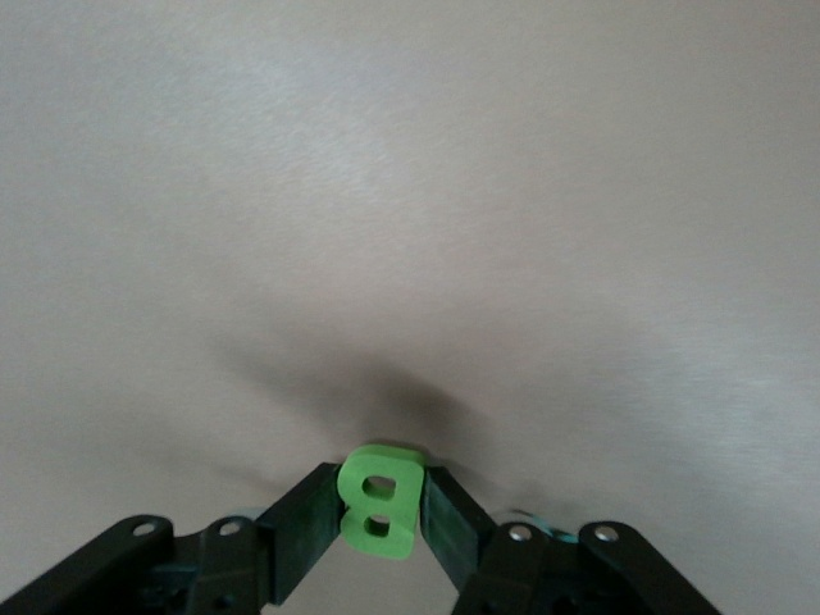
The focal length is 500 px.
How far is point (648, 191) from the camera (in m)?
0.148
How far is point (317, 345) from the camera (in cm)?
15.6
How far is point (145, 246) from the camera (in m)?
0.154
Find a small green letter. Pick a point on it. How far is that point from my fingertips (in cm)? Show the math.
Where the fingertips would meet: at (382, 500), depth ≈ 16.4 cm
Small green letter: at (379, 481), depth ≈ 14.7 cm
Ahead = object depth - fingertip depth = 14.7 - 16.4 = -1.7 cm
Right of the fingertips ≈ 0.0 cm
Down from the fingertips ≈ -1.2 cm
Distance = √(ahead² + right² + down²) = √((-1.7)² + 0.0² + (-1.2)²) = 2.1 cm
